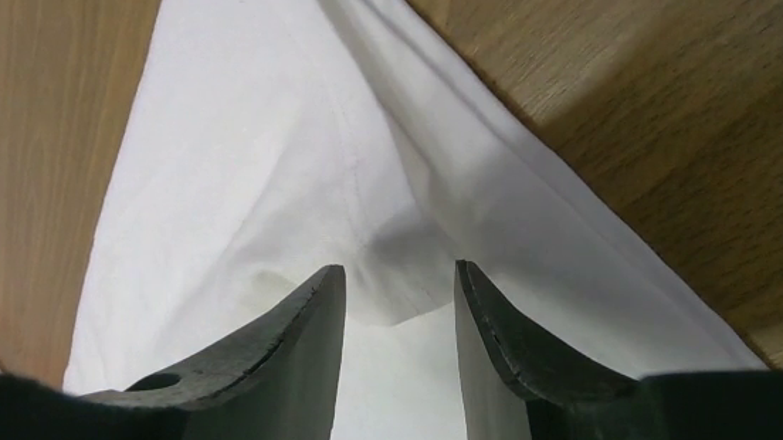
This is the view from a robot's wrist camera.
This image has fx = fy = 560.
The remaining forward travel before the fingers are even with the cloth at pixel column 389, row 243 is 21 millimeters.
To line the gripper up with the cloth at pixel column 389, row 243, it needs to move 4 millimeters to the left.
